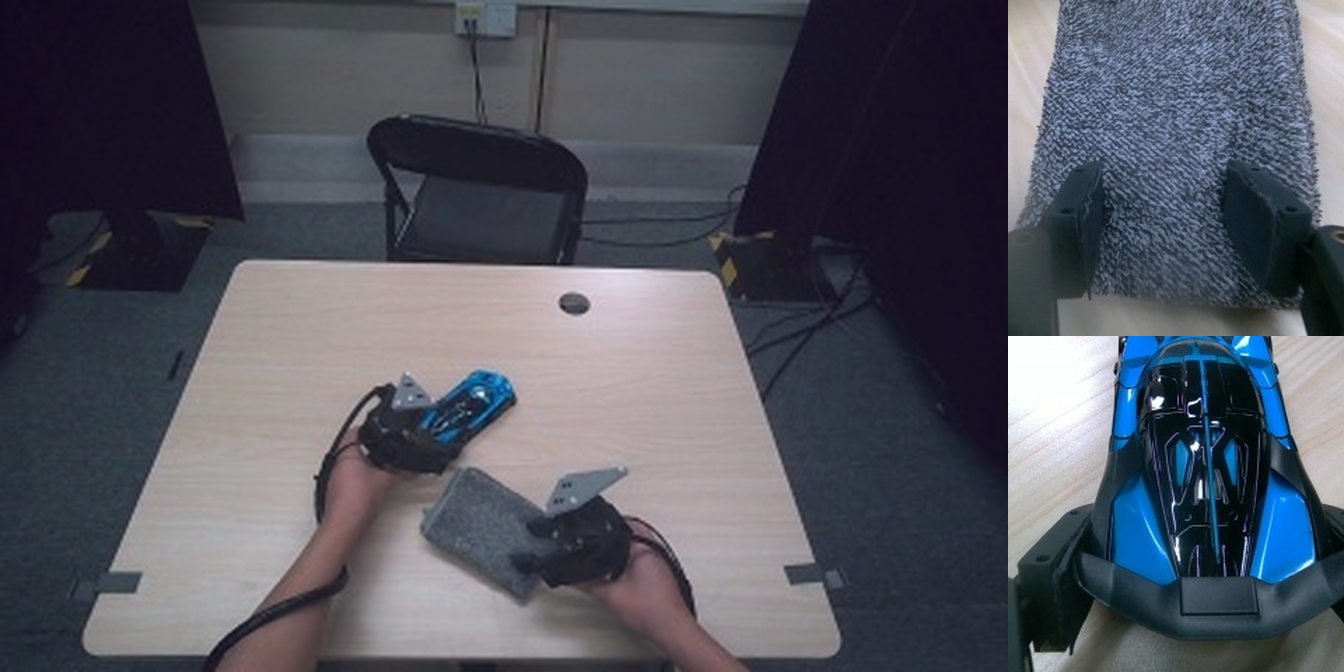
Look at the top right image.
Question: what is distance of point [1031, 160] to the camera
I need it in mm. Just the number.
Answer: 132

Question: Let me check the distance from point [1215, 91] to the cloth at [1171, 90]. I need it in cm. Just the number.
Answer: 1.8

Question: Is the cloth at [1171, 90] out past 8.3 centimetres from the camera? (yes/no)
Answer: Yes

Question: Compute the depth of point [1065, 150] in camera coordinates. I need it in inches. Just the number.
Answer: 4.4

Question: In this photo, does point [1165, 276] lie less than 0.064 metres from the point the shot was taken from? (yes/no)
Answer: No

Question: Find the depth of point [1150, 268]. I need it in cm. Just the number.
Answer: 9.1

